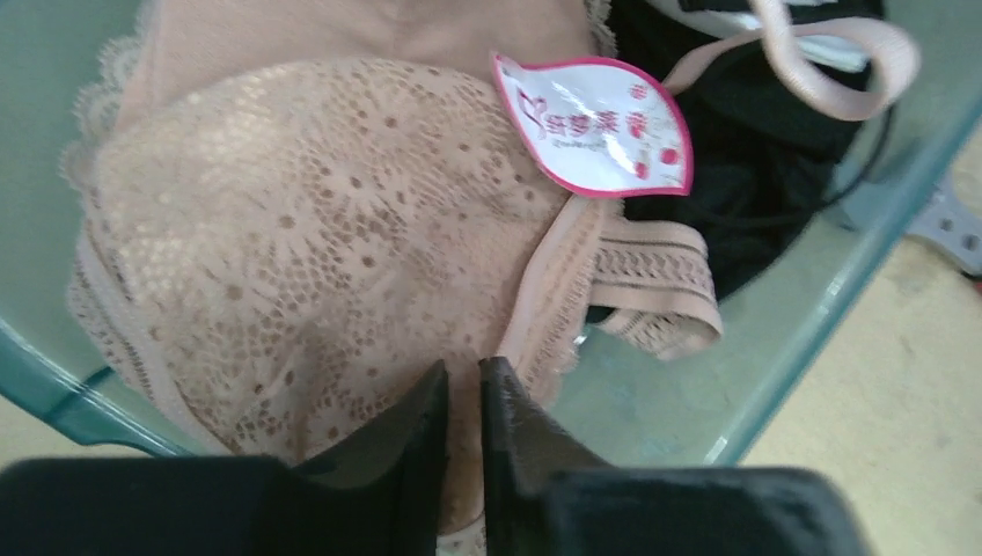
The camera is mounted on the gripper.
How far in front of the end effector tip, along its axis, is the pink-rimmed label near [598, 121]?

48 mm.

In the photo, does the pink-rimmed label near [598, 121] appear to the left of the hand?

No.

